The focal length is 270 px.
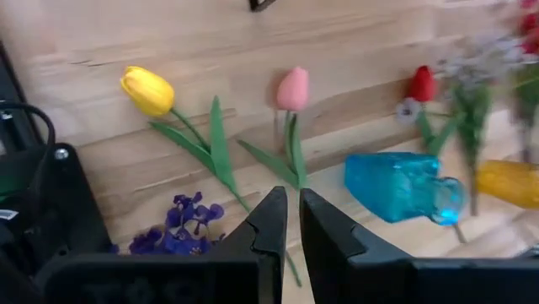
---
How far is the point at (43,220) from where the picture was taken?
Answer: Around 8.0 inches
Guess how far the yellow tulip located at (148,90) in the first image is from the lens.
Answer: Around 9.0 inches
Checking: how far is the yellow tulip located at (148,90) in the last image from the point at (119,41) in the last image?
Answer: Around 2.2 inches
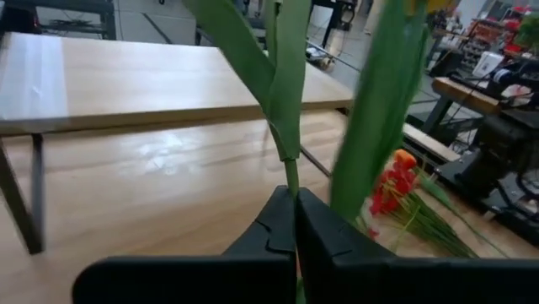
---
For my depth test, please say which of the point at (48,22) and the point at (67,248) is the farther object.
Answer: The point at (48,22)
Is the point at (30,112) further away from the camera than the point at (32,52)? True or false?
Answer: False
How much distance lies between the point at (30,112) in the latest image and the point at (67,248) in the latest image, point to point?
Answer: Around 5.7 inches
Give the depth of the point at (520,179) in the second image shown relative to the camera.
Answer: Around 18.4 inches
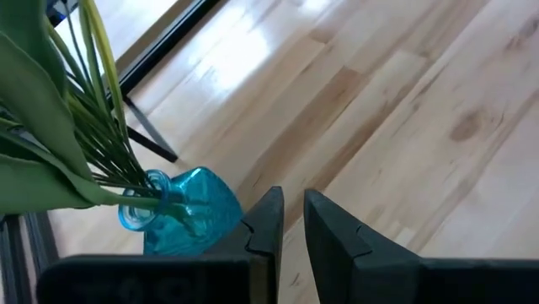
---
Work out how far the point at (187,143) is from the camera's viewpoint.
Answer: Around 15.1 inches
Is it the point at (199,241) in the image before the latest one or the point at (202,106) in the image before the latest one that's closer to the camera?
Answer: The point at (202,106) in the image before the latest one
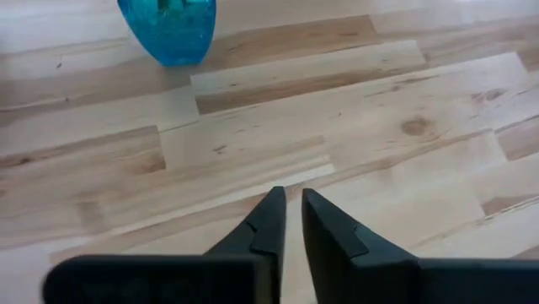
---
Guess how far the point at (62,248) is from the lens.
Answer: Around 8.2 inches
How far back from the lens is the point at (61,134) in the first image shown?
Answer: Around 9.4 inches
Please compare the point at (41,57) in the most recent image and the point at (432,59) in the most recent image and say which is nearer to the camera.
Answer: The point at (41,57) in the most recent image
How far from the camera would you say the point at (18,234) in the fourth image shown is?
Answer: Around 8.1 inches
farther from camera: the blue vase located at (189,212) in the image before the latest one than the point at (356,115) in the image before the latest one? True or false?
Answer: False
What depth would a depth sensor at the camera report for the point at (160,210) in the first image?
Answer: Around 11.1 inches
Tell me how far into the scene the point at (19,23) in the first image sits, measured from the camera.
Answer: Around 8.4 inches
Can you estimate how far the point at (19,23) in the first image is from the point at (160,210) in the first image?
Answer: Around 7.6 inches
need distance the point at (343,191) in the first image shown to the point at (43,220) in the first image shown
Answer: Around 12.3 inches
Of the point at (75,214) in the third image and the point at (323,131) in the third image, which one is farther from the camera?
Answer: The point at (75,214) in the third image
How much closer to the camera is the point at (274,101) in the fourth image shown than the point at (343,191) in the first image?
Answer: 3.4 inches
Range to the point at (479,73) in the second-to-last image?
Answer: Around 10.5 inches
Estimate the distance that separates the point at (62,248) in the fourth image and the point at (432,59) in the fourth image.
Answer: Around 16.6 inches
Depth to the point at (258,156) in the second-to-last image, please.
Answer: Around 12.8 inches
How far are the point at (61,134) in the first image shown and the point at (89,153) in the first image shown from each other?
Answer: Around 1.1 inches
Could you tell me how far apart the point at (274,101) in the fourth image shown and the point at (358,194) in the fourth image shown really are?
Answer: Around 4.9 inches
